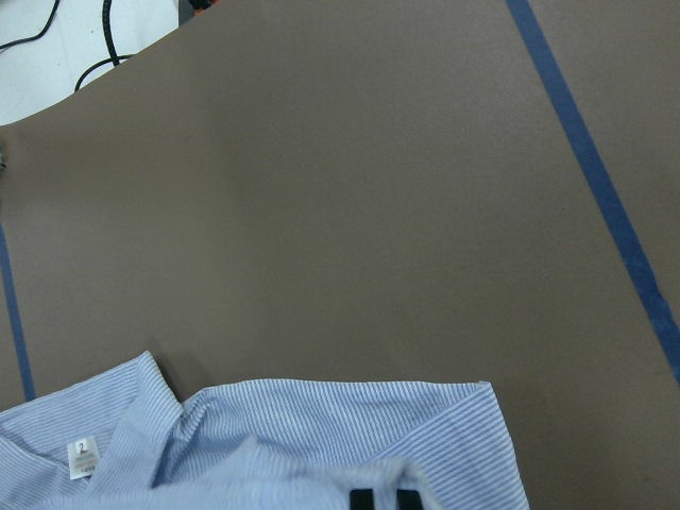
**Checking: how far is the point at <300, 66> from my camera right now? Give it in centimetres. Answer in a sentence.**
The point at <300, 66> sits 31.1 centimetres from the camera.

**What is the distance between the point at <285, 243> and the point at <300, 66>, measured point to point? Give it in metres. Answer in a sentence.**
distance from the point at <285, 243> to the point at <300, 66> is roughly 0.113 metres

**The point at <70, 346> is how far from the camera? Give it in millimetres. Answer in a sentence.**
The z-distance from the camera to the point at <70, 346> is 349 millimetres.

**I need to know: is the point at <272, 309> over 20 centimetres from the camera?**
Yes

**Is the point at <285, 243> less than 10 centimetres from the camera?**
No

